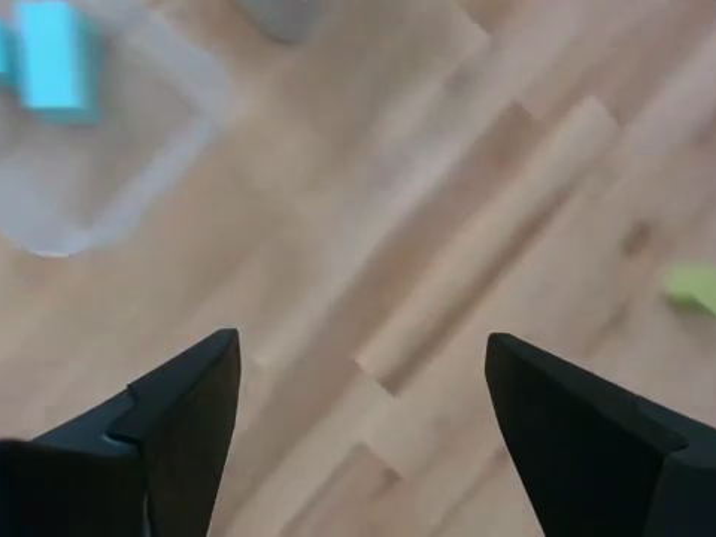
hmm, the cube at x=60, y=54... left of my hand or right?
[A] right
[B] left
[B] left
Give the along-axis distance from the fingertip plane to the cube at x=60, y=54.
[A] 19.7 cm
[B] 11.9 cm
[A] 19.7 cm
